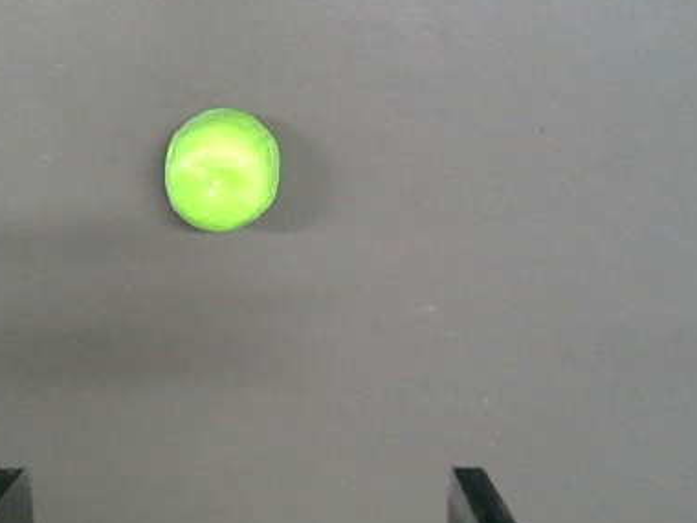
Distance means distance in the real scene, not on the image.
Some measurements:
direct distance pixel (178, 400)–pixel (76, 259): 13 cm
pixel (76, 259) camera depth: 49 cm
depth at pixel (657, 105): 50 cm
estimated 3D distance, pixel (77, 24) to pixel (657, 105): 39 cm
